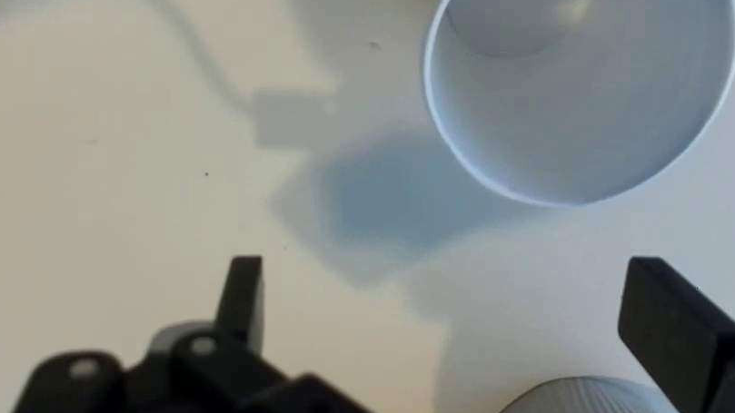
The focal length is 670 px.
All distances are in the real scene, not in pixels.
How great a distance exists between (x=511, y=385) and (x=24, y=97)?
0.321 meters

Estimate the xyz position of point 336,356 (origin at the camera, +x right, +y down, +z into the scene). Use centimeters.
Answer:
(-1.9, 9.2, 40.6)

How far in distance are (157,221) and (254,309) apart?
0.248 meters

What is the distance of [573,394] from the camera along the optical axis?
0.390 meters

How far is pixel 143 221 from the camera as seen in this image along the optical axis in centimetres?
36.0

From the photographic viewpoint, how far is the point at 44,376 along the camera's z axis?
102 millimetres

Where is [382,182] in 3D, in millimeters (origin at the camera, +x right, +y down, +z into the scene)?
(7, -12, 345)

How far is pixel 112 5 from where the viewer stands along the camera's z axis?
301mm

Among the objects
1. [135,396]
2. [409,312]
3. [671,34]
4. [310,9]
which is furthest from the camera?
[409,312]

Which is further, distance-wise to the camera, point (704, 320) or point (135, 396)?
point (704, 320)

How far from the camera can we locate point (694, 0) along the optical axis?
0.681ft

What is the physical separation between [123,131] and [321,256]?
0.125 metres

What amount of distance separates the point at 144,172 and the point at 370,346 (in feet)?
0.549

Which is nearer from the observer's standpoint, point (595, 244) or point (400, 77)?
point (400, 77)

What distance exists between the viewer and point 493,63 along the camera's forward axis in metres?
0.311

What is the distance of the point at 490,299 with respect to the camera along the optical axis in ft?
1.251

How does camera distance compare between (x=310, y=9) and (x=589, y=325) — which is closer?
(x=310, y=9)

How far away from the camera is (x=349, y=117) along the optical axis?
12.84 inches

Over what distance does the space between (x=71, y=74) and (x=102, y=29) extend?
3.0cm

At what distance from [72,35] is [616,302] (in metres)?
0.316

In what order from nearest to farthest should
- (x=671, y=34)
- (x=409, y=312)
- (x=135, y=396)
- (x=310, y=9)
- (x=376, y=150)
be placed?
(x=135, y=396) → (x=671, y=34) → (x=310, y=9) → (x=376, y=150) → (x=409, y=312)

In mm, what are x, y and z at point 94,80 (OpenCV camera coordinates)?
(-135, -62, 319)

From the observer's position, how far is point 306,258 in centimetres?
37.0
